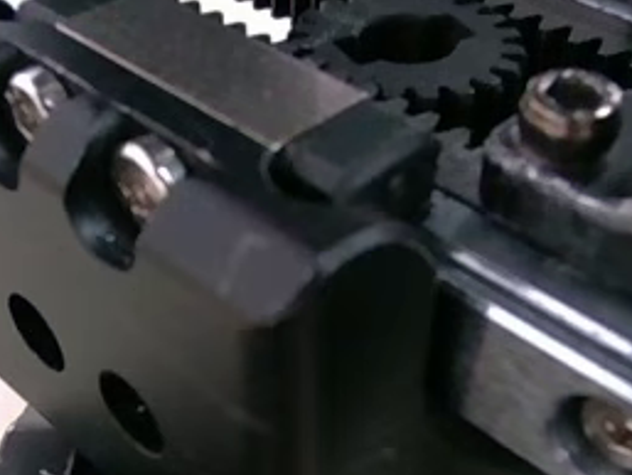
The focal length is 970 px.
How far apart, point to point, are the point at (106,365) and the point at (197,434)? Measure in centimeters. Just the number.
0.8
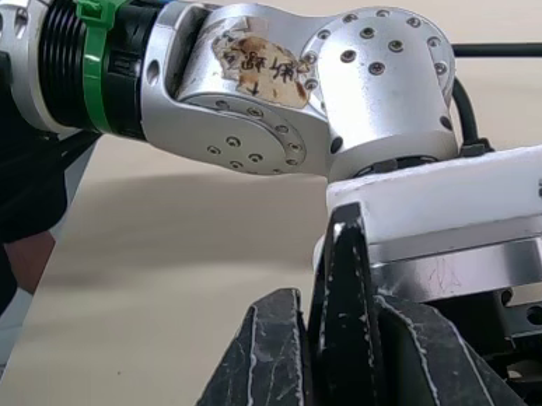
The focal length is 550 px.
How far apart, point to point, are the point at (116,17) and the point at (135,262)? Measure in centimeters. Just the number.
10.7
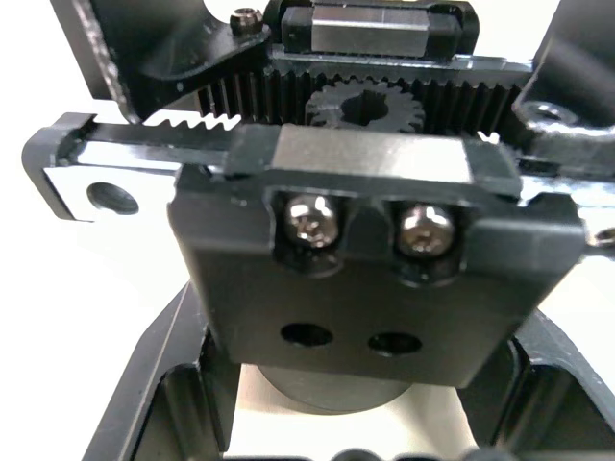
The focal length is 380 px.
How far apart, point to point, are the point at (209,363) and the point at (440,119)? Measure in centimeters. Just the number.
6.2
